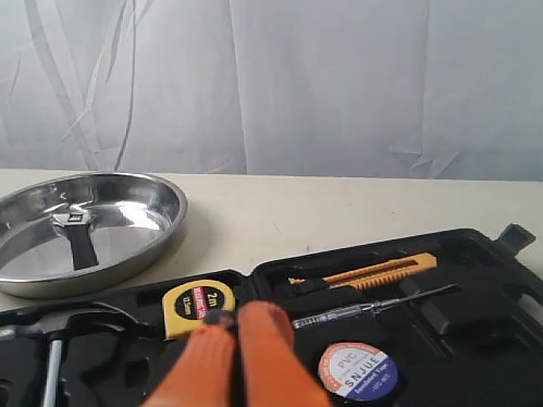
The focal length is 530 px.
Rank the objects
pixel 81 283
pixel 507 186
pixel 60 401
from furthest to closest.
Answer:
1. pixel 507 186
2. pixel 81 283
3. pixel 60 401

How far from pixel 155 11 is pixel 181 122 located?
0.157 meters

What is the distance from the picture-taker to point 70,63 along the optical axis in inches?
30.98

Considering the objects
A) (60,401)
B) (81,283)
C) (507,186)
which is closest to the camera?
(60,401)

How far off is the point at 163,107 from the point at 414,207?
0.393 metres

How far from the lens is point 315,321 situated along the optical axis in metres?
0.425

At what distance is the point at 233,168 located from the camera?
31.83 inches

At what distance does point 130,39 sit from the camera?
749 millimetres

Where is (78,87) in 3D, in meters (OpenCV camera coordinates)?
(-0.293, -0.176, 0.803)

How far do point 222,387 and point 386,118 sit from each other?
2.201ft

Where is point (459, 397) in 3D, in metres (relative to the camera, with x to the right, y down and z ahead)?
(0.121, 0.125, 0.357)

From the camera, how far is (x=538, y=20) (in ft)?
2.046

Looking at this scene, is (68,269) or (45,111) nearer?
(68,269)

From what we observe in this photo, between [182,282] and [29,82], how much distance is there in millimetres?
525

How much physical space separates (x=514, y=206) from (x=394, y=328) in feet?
0.821

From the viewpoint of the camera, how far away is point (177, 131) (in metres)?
0.799

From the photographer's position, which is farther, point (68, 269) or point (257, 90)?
point (257, 90)

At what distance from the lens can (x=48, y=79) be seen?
807 millimetres

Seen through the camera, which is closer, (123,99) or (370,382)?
(370,382)

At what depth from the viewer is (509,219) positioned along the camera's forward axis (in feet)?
1.867

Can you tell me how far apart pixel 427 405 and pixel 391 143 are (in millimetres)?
441

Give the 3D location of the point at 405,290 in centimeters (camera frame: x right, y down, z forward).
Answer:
(11.3, 7.3, 46.4)

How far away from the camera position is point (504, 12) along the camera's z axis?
62.7cm
